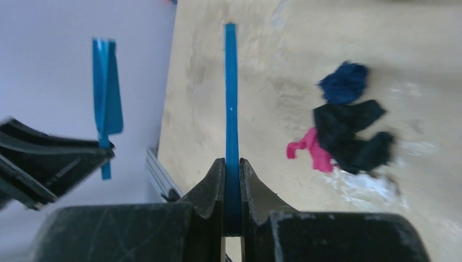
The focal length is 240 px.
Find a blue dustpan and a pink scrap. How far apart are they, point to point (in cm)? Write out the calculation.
Blue dustpan: at (106, 92), depth ≈ 24.3 cm
Pink scrap: at (321, 158), depth ≈ 26.6 cm
Gap in the image plane ≈ 24.1 cm
Depth gap = 26.6 - 24.3 = 2.3 cm
Straight-line distance = sqrt(gap in the image plane^2 + depth gap^2) = sqrt(24.1^2 + 2.3^2) = 24.2 cm
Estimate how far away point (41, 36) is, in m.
0.502
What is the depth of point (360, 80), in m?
0.234
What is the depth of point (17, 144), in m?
0.250
